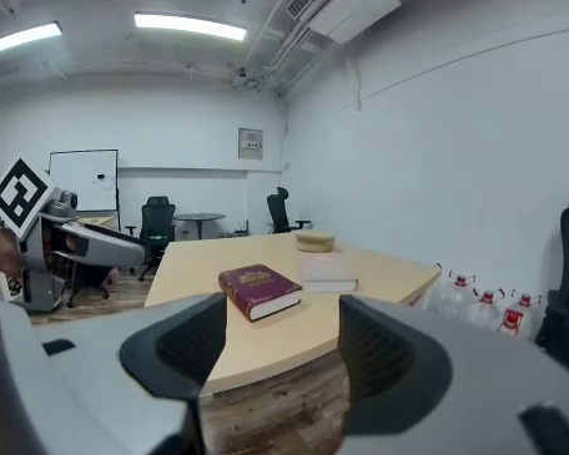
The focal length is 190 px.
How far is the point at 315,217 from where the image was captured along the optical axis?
273.9cm

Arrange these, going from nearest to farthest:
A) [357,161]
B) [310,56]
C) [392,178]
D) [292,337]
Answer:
[292,337] → [392,178] → [357,161] → [310,56]

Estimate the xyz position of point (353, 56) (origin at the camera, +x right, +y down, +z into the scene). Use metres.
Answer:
(0.869, -2.042, 1.665)

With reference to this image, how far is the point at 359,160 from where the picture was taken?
190.4cm

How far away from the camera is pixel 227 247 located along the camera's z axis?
1019mm

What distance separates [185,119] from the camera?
2505 mm

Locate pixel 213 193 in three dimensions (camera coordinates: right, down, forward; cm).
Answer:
(-119.7, -55.9, 302.0)

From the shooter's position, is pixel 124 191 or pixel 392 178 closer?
pixel 392 178

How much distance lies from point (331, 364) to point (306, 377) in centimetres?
18.7

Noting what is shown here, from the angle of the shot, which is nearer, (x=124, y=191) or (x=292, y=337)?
(x=292, y=337)

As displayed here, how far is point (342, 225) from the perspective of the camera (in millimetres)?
2262

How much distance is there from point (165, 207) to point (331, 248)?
2600 mm

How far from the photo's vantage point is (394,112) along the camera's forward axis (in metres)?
1.433

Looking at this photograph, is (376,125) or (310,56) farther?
(310,56)

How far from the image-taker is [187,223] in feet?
9.643

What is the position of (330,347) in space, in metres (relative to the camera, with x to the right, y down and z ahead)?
(0.097, 0.256, 0.367)

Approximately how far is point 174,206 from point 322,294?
2770 millimetres

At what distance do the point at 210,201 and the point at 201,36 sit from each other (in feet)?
8.442

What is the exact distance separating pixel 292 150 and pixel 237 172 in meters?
1.051

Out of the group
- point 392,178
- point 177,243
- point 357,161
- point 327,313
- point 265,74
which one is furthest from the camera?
point 265,74

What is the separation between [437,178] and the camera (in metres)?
1.223

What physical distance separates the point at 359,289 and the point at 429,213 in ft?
4.092

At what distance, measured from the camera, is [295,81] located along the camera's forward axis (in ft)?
8.742
